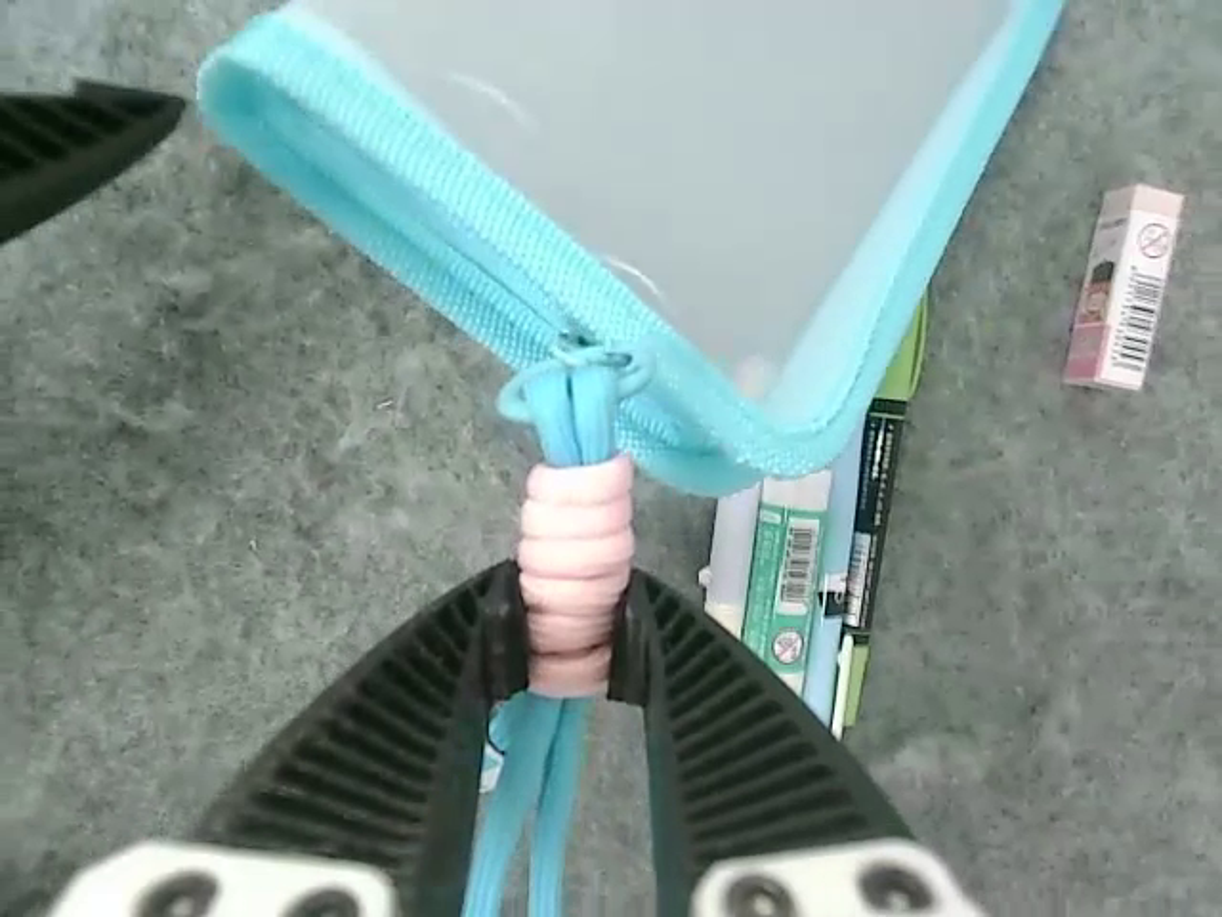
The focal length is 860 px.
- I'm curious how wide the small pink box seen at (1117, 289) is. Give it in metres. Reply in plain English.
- The true width of the small pink box seen at (1117, 289) is 0.024 metres.
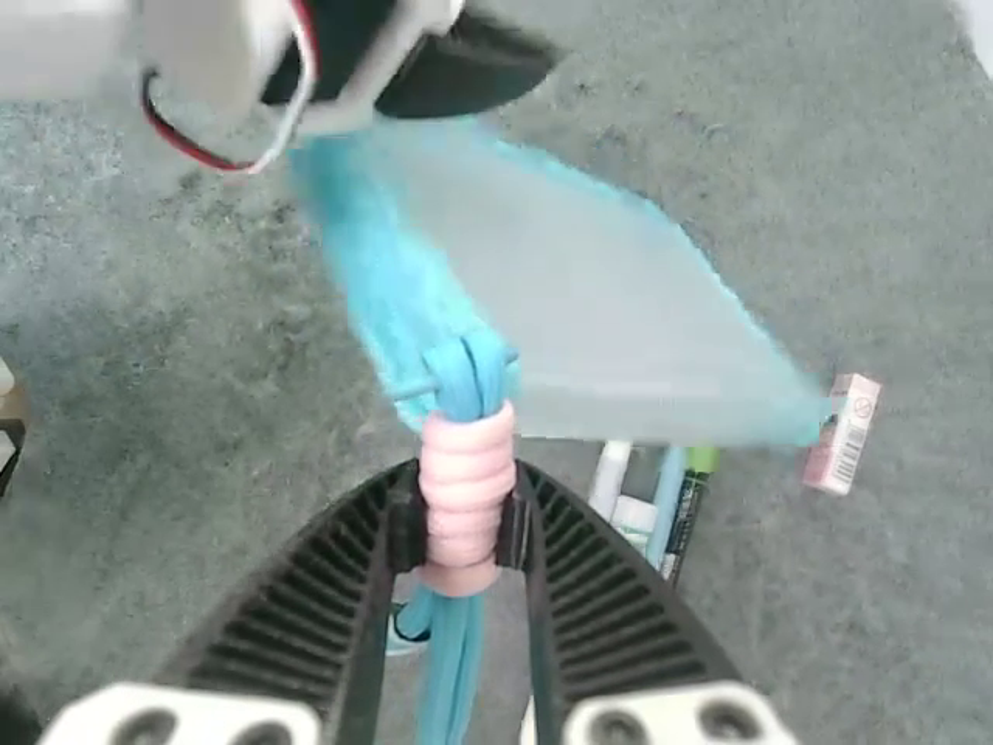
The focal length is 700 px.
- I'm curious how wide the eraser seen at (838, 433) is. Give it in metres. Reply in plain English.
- The true width of the eraser seen at (838, 433) is 0.025 metres.
